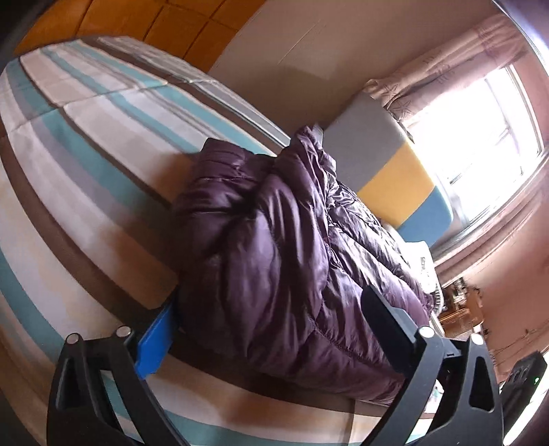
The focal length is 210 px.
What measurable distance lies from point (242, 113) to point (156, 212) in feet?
1.119

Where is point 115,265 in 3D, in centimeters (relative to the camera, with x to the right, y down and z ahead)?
(-10.1, 2.3, 10.6)

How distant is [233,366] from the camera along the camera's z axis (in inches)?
4.64

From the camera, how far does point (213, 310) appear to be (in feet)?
0.297

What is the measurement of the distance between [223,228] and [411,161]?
1247 mm

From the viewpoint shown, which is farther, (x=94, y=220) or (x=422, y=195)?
(x=422, y=195)

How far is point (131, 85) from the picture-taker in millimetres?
221

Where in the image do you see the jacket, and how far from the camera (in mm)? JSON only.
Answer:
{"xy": [275, 257], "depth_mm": 113}

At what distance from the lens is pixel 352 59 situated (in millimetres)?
936

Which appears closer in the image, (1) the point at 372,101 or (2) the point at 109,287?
(2) the point at 109,287

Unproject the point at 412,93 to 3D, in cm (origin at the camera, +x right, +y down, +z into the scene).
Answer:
(82.8, -80.4, 84.9)

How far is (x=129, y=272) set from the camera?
0.360 ft

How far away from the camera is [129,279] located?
10.8cm

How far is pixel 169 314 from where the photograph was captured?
3.45 inches

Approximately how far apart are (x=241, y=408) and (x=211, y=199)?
0.141 metres

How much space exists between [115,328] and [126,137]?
0.611 ft

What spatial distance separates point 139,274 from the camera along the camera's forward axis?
0.114 m

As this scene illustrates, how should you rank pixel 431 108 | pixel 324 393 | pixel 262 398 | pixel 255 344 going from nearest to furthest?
pixel 255 344, pixel 262 398, pixel 324 393, pixel 431 108

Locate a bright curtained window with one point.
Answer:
(480,113)
